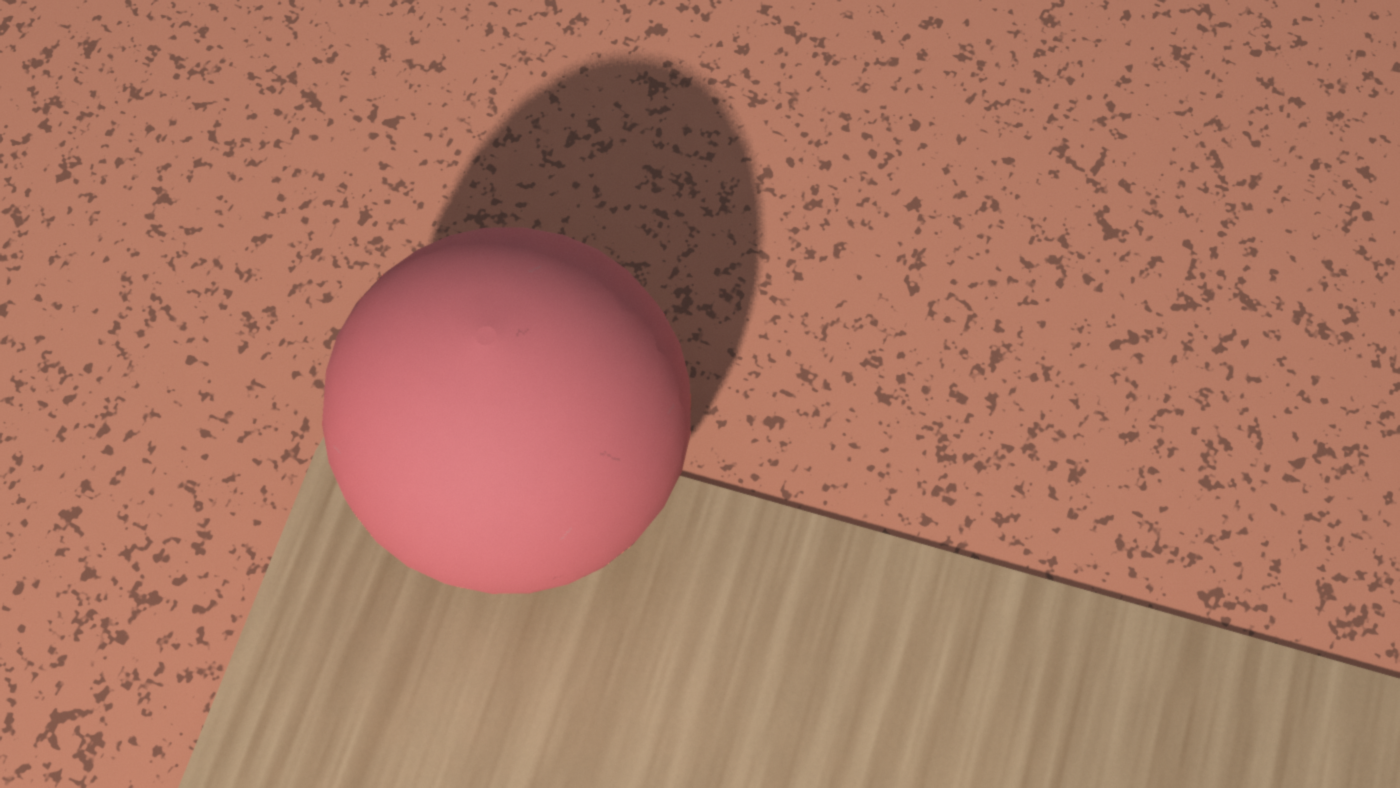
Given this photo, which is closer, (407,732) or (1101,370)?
(407,732)

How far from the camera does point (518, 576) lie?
0.880ft

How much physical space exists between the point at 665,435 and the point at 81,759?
0.111m

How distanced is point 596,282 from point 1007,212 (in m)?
0.094

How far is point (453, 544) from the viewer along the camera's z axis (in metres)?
0.263

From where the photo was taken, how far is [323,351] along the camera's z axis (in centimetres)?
31.9

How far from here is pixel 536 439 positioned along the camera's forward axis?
0.255m

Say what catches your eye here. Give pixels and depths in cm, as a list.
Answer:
- ball (506, 410): 25.4 cm

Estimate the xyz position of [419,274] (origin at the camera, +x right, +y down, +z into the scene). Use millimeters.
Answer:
(-41, -17, 266)

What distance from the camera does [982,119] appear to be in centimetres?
33.5

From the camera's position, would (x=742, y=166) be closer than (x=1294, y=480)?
No

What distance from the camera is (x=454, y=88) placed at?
33.9 centimetres

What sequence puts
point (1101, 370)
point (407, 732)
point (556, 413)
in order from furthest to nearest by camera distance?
1. point (1101, 370)
2. point (407, 732)
3. point (556, 413)

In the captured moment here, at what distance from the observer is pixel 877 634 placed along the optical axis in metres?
0.297

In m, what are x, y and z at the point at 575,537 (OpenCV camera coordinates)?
(-0.018, 0.021, 0.264)

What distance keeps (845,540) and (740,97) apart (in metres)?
0.088

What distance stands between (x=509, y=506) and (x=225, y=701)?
0.232 feet

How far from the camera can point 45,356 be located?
1.049ft
